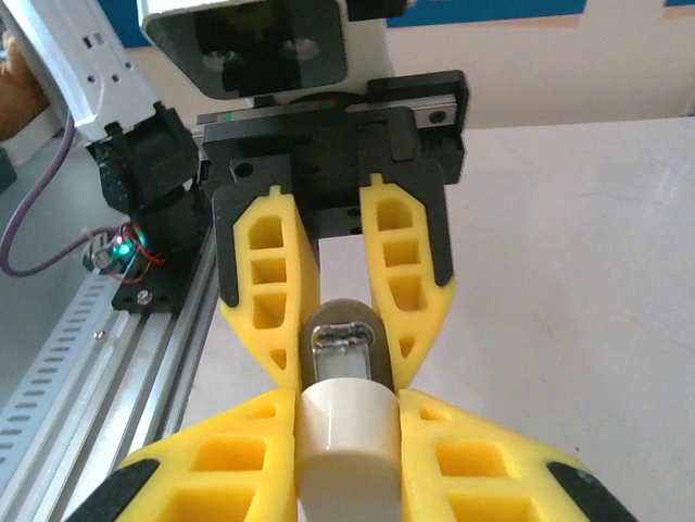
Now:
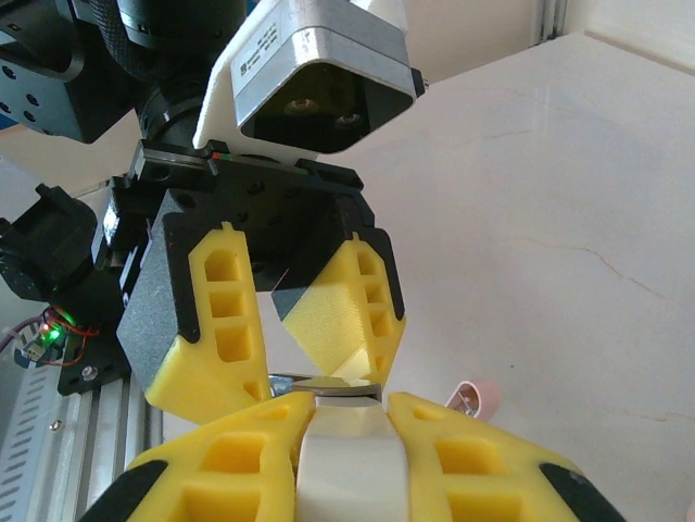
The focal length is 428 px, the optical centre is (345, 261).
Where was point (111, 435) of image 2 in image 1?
[145, 363]
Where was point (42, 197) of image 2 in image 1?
[157, 113]
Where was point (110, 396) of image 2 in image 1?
[155, 325]
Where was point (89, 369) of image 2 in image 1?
[145, 293]
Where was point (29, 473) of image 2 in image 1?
[64, 371]
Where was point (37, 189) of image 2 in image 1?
[154, 105]
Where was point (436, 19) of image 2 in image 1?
[589, 59]
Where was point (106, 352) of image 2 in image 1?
[165, 283]
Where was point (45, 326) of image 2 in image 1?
[118, 239]
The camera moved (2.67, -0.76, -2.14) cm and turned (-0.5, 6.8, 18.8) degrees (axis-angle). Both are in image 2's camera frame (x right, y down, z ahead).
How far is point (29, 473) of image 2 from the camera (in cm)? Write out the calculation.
In image 1: (64, 371)
Lens distortion: small
Without the rotation = (64, 371) rotated by (0.5, -6.8, -18.8) degrees = (43, 476)
Disparity in x = 43 - 29 = 14 px
Pixels from centre = 43 - 345 = -302 px
Depth = (focal length · move right - pixels from centre · move ahead) / disparity = (428 · 2.67 - (-302) · (-2.14)) / 14 = (1142.76 - 646.28) / 14 = 496.48 / 14 = 35.5 cm
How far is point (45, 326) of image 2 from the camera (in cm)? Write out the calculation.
In image 1: (118, 239)
Lens distortion: small
Without the rotation = (118, 239) rotated by (0.5, -6.8, -18.8) degrees = (54, 322)
Disparity in x = 54 - 45 = 9 px, too small to triangulate
Depth ≈ 44.3 cm
